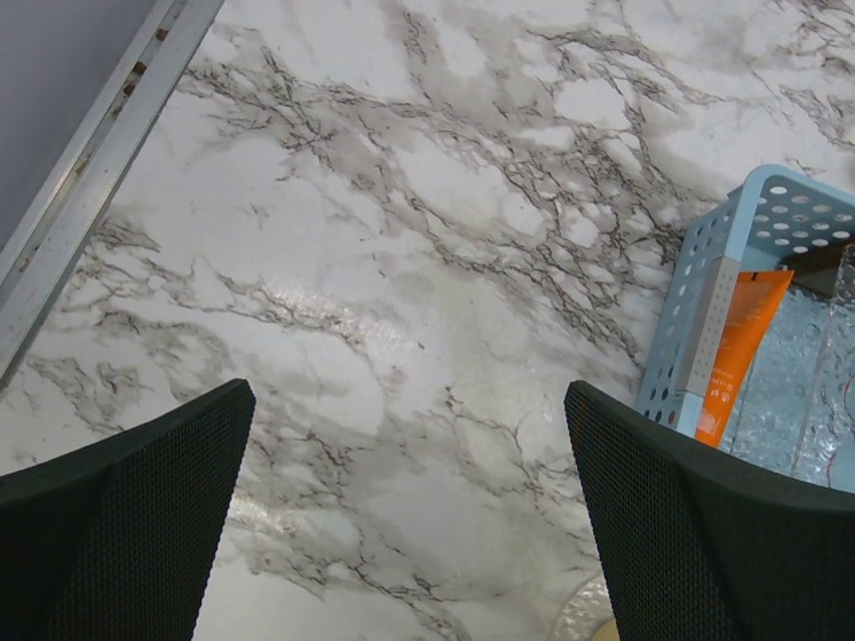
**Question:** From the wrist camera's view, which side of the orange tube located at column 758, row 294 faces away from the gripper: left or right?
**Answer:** right

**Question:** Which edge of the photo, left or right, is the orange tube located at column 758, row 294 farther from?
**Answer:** left

